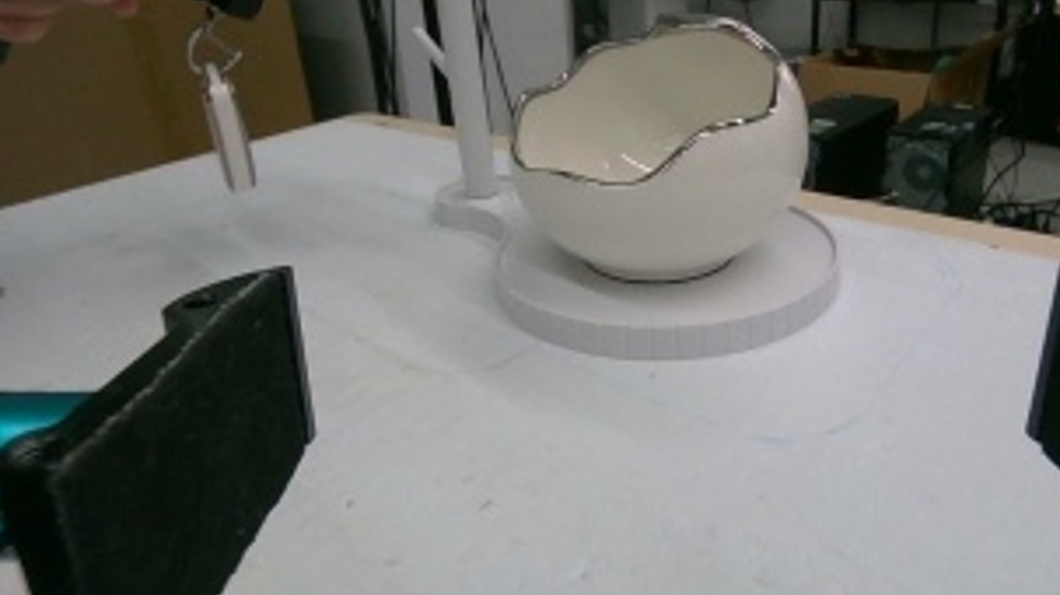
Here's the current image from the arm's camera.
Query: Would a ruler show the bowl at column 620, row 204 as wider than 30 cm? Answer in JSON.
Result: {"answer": false}
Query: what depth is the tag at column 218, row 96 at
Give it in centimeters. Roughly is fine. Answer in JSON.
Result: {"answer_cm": 39}
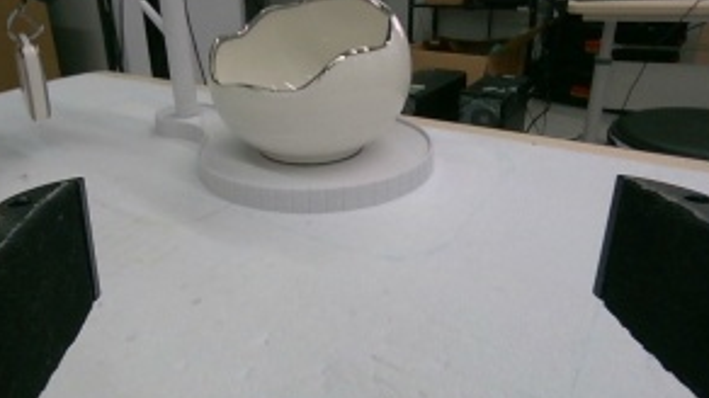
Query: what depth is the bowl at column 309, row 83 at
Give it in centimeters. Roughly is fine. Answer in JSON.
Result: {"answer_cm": 30}
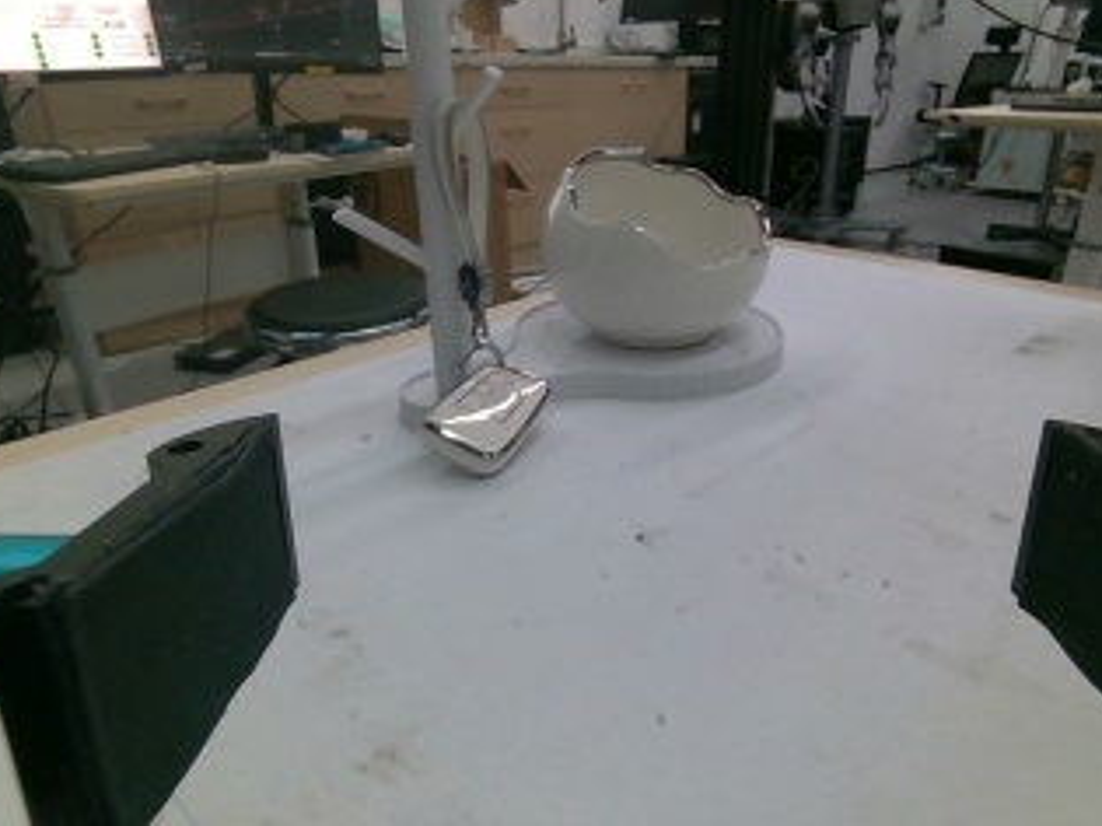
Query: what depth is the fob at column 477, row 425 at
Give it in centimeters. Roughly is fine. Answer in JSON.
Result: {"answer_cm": 34}
